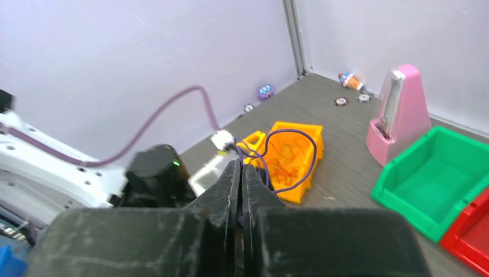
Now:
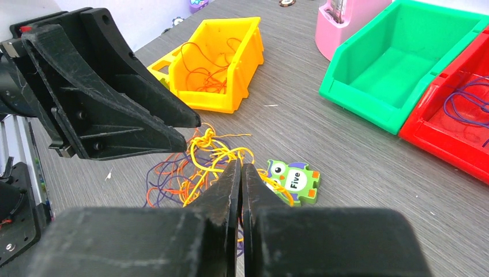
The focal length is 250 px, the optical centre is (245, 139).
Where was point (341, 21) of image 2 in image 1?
[389, 137]
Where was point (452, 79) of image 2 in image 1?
[481, 208]
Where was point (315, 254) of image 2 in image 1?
on the gripper
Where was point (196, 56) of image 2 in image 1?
[270, 151]
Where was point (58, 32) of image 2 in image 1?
moved
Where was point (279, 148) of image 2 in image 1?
hidden
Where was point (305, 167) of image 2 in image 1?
hidden
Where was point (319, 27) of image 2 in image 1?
[370, 135]
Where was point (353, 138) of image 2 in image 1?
hidden
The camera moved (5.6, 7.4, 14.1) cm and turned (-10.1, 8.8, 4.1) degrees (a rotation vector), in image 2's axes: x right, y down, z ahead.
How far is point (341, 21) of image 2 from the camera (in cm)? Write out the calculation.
Same point in image 1: (389, 137)
Lens distortion: small
With the camera's turn undone = (389, 137) rotated by (10.1, -8.8, -4.1) degrees = (342, 86)
Parallax in y = 86 - 21 = 65 px
Pixels from centre = 86 - 139 = -53 px
Depth = (focal length * move down - pixels from centre * move ahead) / parallax = (250 * 7.4 - (-53) * 14.1) / 65 = (1850 - (-747.3)) / 65 = 2597.3 / 65 = 40.0 cm
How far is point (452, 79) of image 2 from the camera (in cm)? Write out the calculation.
Same point in image 1: (481, 208)
Lens distortion: small
With the camera's turn undone = (481, 208) rotated by (10.1, -8.8, -4.1) degrees = (415, 144)
Parallax in y = 144 - 79 = 65 px
Pixels from centre = 144 - 139 = 5 px
Depth = (focal length * move down - pixels from centre * move ahead) / parallax = (250 * 7.4 - 5 * 14.1) / 65 = (1850 - 70.5) / 65 = 1779.5 / 65 = 27.4 cm
